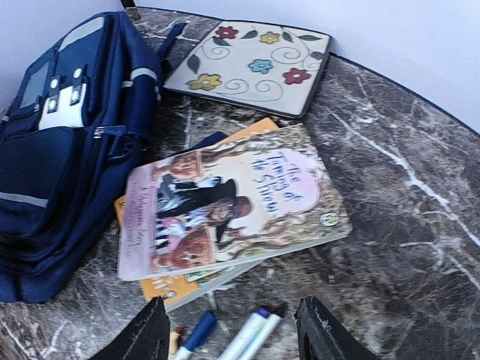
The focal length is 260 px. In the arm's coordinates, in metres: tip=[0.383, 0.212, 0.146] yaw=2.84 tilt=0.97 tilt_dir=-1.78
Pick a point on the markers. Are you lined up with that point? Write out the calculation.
Markers: at (244, 336)
Where the gripper would land if lowered vertically: (255, 312)
Error right in the image ~ -0.010 m
Error up in the image ~ -0.022 m
Image right, in the arm's axes = (cos(yaw), sin(yaw)) = (cos(2.84), sin(2.84)) = (-0.955, 0.297)
Image up, in the arm's axes = (-sin(yaw), cos(yaw)) = (-0.297, -0.955)
Move = error right * image right + error up * image up = -0.010 * (-0.955, 0.297) + (-0.022) * (-0.297, -0.955) = (0.016, 0.018) m
Target = tip + move = (0.383, 0.212) + (0.016, 0.018) = (0.399, 0.230) m
Distance to move = sqrt(0.016**2 + 0.018**2) = 0.024 m
Lined up (within 0.02 m)? 0.024 >= 0.02, so no
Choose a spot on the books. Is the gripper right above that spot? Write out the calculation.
Books: at (232, 199)
Where the gripper would land if lowered vertically: (255, 312)
Error right in the image ~ -0.015 m
Error up in the image ~ 0.096 m
Image right, in the arm's axes = (cos(yaw), sin(yaw)) = (cos(2.84), sin(2.84)) = (-0.955, 0.297)
Image up, in the arm's axes = (-sin(yaw), cos(yaw)) = (-0.297, -0.955)
Move = error right * image right + error up * image up = -0.015 * (-0.955, 0.297) + 0.096 * (-0.297, -0.955) = (-0.014, -0.096) m
Target = tip + move = (0.383, 0.212) + (-0.014, -0.096) = (0.369, 0.116) m
Distance to move = sqrt((-0.014)**2 + (-0.096)**2) = 0.097 m
Lined up (within 0.02 m)? 0.097 >= 0.02, so no
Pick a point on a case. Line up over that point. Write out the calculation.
Case: at (251, 64)
Where the gripper would land if lowered vertically: (255, 312)
Error right in the image ~ 0.012 m
Error up in the image ~ 0.326 m
Image right, in the arm's axes = (cos(yaw), sin(yaw)) = (cos(2.84), sin(2.84)) = (-0.955, 0.297)
Image up, in the arm's axes = (-sin(yaw), cos(yaw)) = (-0.297, -0.955)
Move = error right * image right + error up * image up = 0.012 * (-0.955, 0.297) + 0.326 * (-0.297, -0.955) = (-0.108, -0.308) m
Target = tip + move = (0.383, 0.212) + (-0.108, -0.308) = (0.275, -0.096) m
Distance to move = sqrt((-0.108)**2 + (-0.308)**2) = 0.326 m
Lined up already (within 0.02 m)? 0.326 >= 0.02, so no
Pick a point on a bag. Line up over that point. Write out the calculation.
Bag: at (67, 150)
Where the gripper would land if lowered vertically: (255, 312)
Error right in the image ~ -0.201 m
Error up in the image ~ 0.154 m
Image right, in the arm's axes = (cos(yaw), sin(yaw)) = (cos(2.84), sin(2.84)) = (-0.955, 0.297)
Image up, in the arm's axes = (-sin(yaw), cos(yaw)) = (-0.297, -0.955)
Move = error right * image right + error up * image up = -0.201 * (-0.955, 0.297) + 0.154 * (-0.297, -0.955) = (0.146, -0.207) m
Target = tip + move = (0.383, 0.212) + (0.146, -0.207) = (0.529, 0.005) m
Distance to move = sqrt(0.146**2 + (-0.207)**2) = 0.253 m
Lined up already (within 0.02 m)? 0.253 >= 0.02, so no
